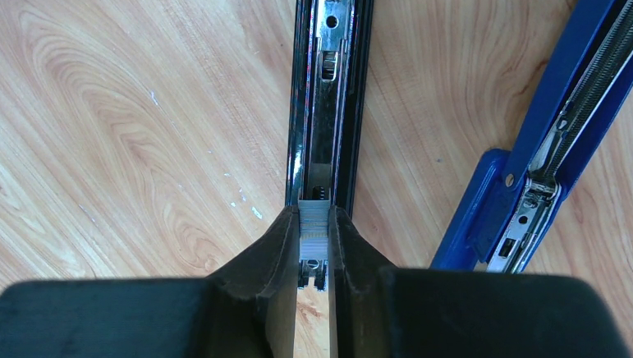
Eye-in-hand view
the spot at column 198, row 161 depth (from camera) (metres): 0.185
camera distance the spot at column 225, row 227 minus the spot at column 460, row 352 (metres): 0.172
the spot at column 455, row 16 vs the spot at column 274, row 188 nearer: spot at column 455, row 16
the spot at column 310, row 232 z-depth (metres): 0.149
Euclidean the spot at column 460, row 352–the spot at column 310, row 232 (metres): 0.120
